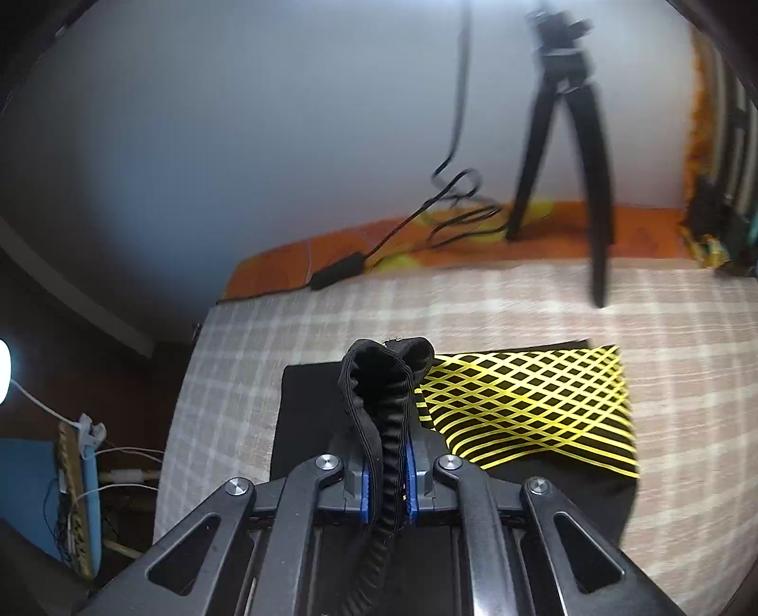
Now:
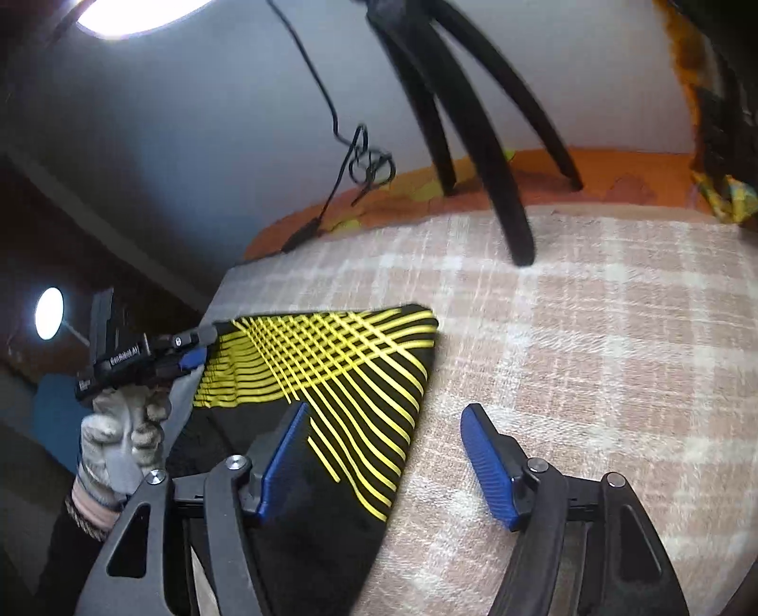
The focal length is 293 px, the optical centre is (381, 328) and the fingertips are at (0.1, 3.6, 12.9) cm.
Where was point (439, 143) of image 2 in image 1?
[523, 193]
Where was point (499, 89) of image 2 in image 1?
[573, 151]
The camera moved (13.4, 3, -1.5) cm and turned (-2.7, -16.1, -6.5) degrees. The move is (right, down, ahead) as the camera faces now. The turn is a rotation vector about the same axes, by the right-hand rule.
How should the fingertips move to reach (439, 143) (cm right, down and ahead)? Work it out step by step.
Same point in image 1: (523, 193)
Lens distortion: too large to triangulate
Depth by eye ≈ 16.9 cm
Right of the camera ≈ 4.0 cm
Down from the camera ≈ -12.7 cm
From the fingertips = (right, down, depth) − fingertips = (4.0, -12.7, 16.9) − (0.1, 3.6, 12.9) = (3.9, -16.3, 4.0) cm
Would closing now pinch that exact spot? no
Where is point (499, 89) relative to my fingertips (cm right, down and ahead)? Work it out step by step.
Same point in image 1: (573, 151)
Lens distortion: too large to triangulate
Depth by eye ≈ 14.5 cm
Right of the camera ≈ 8.5 cm
Down from the camera ≈ -17.3 cm
From the fingertips = (right, down, depth) − fingertips = (8.5, -17.3, 14.5) − (0.1, 3.6, 12.9) = (8.4, -20.9, 1.6) cm
Would closing now pinch that exact spot? no
